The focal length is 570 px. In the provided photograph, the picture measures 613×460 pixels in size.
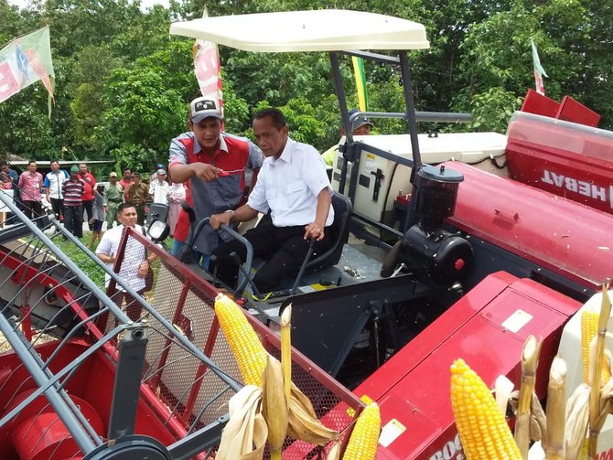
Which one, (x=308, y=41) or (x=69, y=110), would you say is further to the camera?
(x=69, y=110)

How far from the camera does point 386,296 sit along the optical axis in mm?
3420

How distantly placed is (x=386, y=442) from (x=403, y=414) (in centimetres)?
15

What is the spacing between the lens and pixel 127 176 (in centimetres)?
1214

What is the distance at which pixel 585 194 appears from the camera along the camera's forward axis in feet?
13.1

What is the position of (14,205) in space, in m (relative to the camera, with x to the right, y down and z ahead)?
(-1.38, -0.12, 2.68)

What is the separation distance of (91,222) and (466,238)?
957 cm

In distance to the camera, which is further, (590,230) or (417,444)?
(590,230)

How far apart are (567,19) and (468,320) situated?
38.0 feet

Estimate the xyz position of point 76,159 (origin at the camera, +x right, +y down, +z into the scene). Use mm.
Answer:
(-8840, -2706, 21750)

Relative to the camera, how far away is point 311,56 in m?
13.4

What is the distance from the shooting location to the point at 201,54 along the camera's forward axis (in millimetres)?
7527

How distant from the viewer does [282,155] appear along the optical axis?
3711 millimetres

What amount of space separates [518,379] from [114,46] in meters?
21.5

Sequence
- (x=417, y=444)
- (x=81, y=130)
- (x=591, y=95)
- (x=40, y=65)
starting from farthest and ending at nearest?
(x=81, y=130)
(x=591, y=95)
(x=40, y=65)
(x=417, y=444)

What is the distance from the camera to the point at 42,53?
8.15 meters

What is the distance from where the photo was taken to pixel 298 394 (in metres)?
1.55

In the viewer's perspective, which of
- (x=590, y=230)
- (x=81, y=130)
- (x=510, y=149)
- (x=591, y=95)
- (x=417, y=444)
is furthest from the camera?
(x=81, y=130)

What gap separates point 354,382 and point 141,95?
374 inches

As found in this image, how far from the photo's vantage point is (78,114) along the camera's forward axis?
68.0ft

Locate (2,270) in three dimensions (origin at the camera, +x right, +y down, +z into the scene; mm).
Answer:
(-2017, 267, 3754)

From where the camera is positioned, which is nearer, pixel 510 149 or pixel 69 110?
pixel 510 149

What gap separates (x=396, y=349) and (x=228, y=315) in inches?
78.2
